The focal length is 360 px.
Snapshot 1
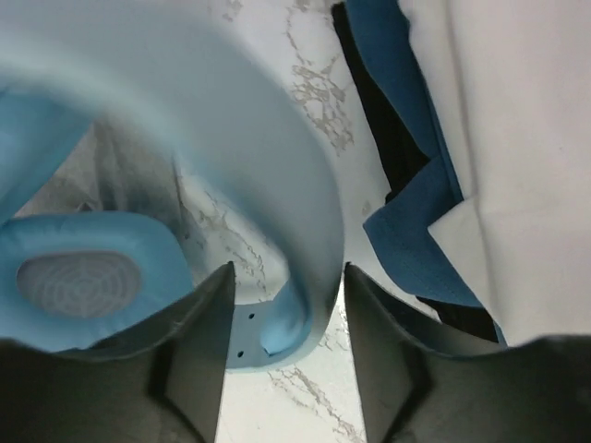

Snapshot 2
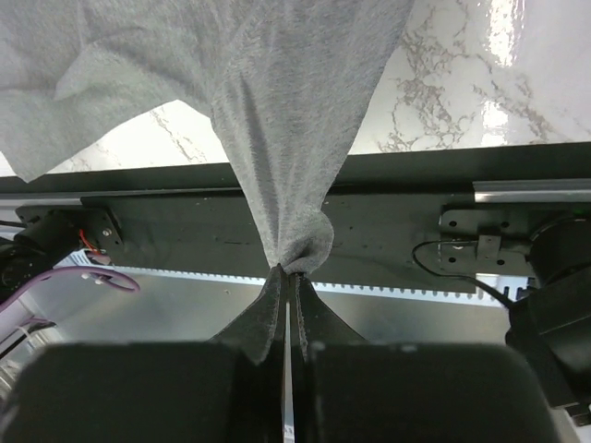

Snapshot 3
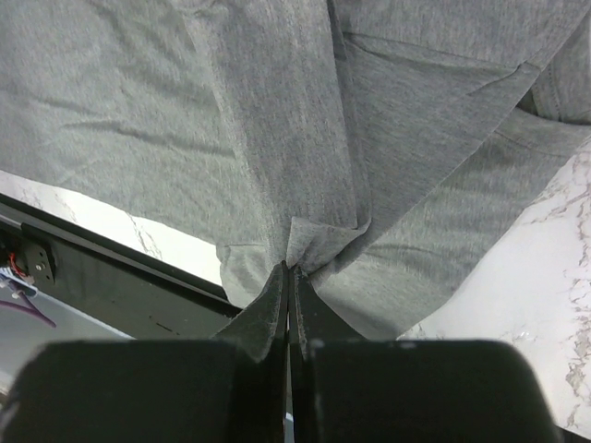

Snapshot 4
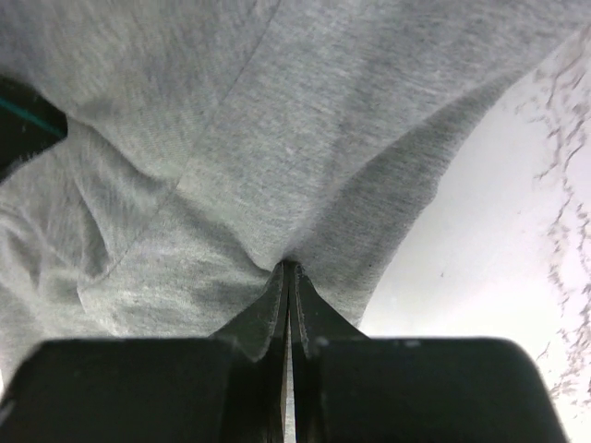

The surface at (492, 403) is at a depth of 3.0 cm.
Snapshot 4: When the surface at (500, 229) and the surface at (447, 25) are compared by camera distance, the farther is the surface at (500, 229).
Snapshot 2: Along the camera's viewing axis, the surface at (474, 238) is 32.2 cm out.
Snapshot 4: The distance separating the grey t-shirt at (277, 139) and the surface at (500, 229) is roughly 9.0 cm.
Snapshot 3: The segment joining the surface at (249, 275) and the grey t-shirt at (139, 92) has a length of 18.8 cm.
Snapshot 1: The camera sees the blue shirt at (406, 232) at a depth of 15.6 cm.
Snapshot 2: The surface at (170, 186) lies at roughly 42.8 cm from the camera.
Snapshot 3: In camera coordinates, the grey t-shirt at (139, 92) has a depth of 29.7 cm.
